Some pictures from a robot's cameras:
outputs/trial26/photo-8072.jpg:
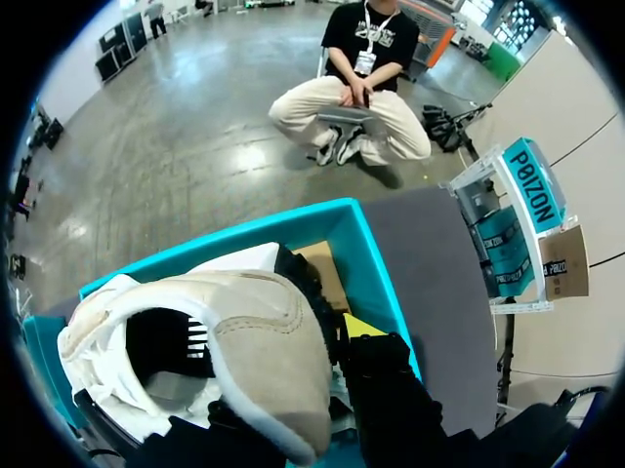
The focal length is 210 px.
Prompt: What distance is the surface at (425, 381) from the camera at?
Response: Approximately 287 millimeters

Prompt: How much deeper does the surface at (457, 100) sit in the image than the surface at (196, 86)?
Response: Approximately 692 millimeters

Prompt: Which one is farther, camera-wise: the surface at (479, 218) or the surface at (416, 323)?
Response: The surface at (479, 218)

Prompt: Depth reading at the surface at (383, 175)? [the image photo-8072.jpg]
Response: Approximately 1345 millimeters

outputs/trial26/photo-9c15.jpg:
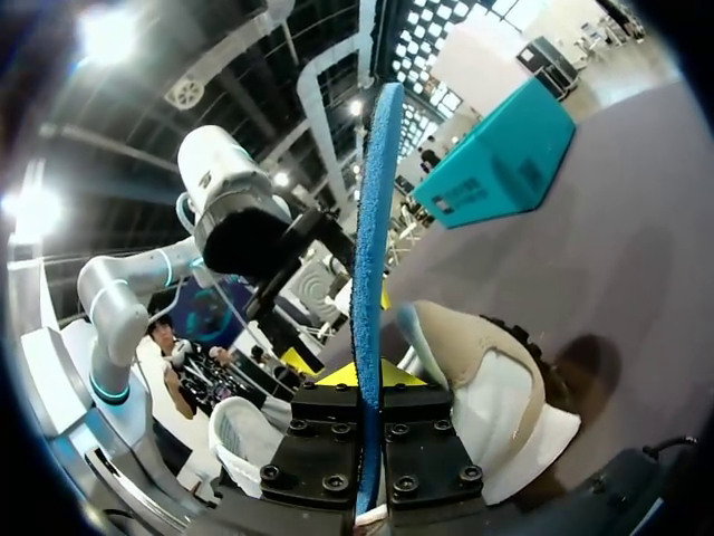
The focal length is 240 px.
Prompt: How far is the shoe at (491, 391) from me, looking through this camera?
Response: Approximately 82 millimeters

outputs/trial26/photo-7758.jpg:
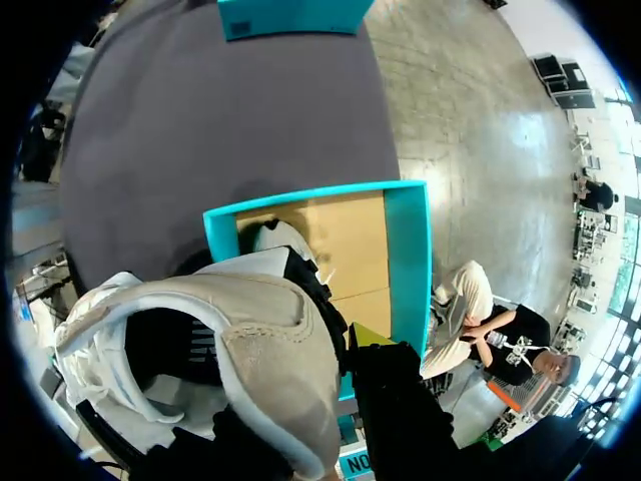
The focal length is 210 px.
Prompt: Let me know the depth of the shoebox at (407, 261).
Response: Approximately 362 millimeters

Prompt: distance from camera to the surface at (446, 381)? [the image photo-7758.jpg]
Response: Approximately 1626 millimeters

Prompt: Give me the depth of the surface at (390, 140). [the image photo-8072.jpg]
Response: Approximately 928 millimeters

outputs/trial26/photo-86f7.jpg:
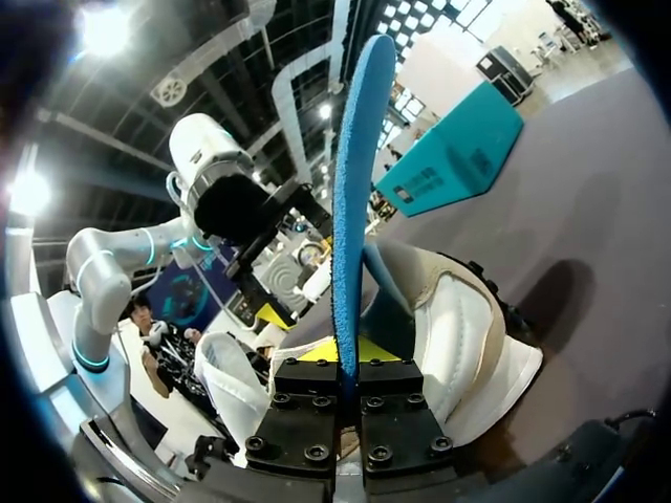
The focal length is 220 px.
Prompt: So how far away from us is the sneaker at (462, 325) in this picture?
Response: Approximately 86 millimeters

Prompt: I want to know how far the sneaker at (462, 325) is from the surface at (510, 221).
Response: Approximately 201 millimeters

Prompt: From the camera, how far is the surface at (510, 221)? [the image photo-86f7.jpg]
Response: Approximately 211 millimeters

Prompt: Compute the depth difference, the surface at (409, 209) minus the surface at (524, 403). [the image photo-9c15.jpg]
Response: Approximately 4488 millimeters

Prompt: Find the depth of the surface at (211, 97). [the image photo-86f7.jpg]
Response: Approximately 3481 millimeters

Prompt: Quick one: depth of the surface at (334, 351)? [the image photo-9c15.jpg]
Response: Approximately 694 millimeters

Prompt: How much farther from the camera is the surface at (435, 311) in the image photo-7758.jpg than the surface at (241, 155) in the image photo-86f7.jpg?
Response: 1105 millimeters

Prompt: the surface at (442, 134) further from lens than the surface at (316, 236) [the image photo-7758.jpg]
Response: Yes

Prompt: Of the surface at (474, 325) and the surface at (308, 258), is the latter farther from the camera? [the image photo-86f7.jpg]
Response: Yes

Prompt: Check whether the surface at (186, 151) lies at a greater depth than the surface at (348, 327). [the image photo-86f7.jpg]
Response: Yes

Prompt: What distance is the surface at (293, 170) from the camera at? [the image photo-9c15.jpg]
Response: Approximately 6849 millimeters

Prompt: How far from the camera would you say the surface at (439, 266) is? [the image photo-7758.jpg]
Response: Approximately 1486 millimeters

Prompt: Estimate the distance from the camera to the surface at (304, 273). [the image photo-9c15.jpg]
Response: Approximately 3115 millimeters

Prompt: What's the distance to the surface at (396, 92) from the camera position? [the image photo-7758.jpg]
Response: Approximately 1121 millimeters

